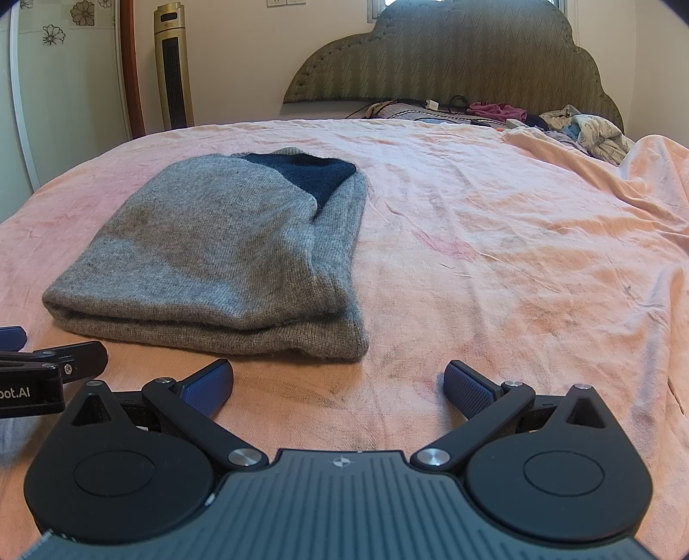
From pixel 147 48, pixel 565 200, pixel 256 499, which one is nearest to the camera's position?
pixel 256 499

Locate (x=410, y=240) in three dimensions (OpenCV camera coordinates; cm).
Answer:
(4.9, -3.6, 22.9)

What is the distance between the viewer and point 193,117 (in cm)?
112.2

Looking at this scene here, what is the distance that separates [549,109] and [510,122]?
62.4 centimetres

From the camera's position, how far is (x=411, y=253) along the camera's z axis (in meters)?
0.215

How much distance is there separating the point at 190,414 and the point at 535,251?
24.5 cm

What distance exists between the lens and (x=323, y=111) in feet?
4.276

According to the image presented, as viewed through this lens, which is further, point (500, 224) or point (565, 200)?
point (565, 200)

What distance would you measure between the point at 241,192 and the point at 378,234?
0.105m

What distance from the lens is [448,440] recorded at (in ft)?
0.205

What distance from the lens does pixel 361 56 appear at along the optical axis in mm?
1135

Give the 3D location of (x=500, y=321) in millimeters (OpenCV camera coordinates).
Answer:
(87, 17, 163)

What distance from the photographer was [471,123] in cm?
86.8

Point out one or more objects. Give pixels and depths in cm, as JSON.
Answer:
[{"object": "green quilted headboard", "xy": [488, 57], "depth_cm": 111.2}]

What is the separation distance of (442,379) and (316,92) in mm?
1431

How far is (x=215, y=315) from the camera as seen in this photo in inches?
5.50

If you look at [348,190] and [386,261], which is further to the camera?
[348,190]

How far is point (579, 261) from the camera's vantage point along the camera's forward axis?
0.673 feet
